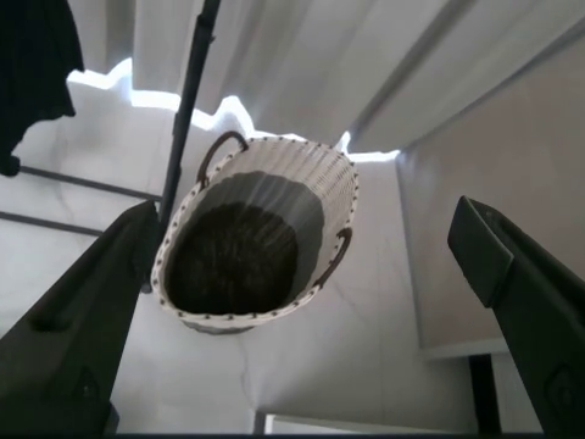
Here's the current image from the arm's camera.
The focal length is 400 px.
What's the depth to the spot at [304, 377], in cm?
Looks like 112.9 centimeters.
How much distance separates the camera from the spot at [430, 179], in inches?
It's about 57.5 inches away.
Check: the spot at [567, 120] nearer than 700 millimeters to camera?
No.
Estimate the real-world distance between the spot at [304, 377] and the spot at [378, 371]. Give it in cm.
I get 25.4 centimeters.
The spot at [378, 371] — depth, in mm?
Approximately 1230 millimeters.
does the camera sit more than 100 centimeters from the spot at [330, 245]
No.
